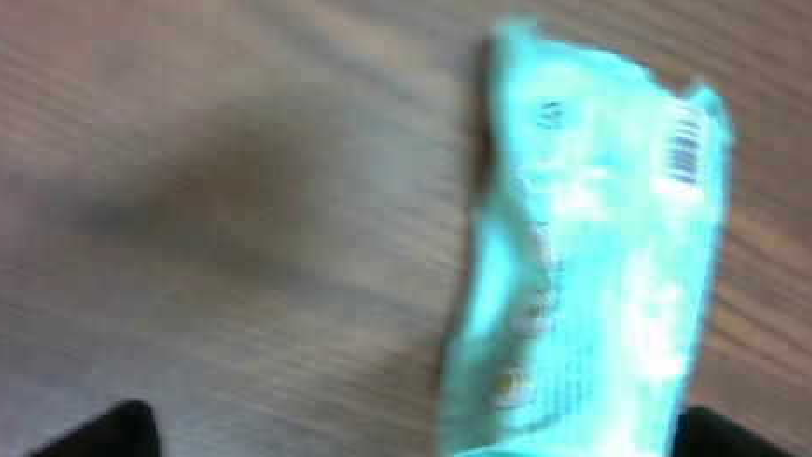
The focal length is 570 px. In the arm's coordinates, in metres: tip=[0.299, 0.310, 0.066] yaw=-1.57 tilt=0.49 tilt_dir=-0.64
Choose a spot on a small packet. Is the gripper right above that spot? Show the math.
Small packet: pixel (571, 350)
Where the gripper would land: (346, 337)
Offset right in the picture: about 0.057 m
Offset up in the picture: about -0.001 m
Picture right, in the arm's axes = (cos(yaw), sin(yaw)) = (cos(-1.57), sin(-1.57)) = (0.001, -1.000)
Picture up, in the arm's axes = (-sin(yaw), cos(yaw)) = (1.000, 0.001)
Move = offset right * picture right + offset up * picture up = 0.057 * (0.001, -1.000) + (-0.001) * (1.000, 0.001) = (-0.001, -0.057) m
Target = tip + move = (0.299, 0.310) + (-0.001, -0.057) = (0.298, 0.253) m
Distance to move = sqrt((-0.001)^2 + (-0.057)^2) = 0.057 m
Lined up (within 0.02 m)? 0.057 >= 0.02, so no
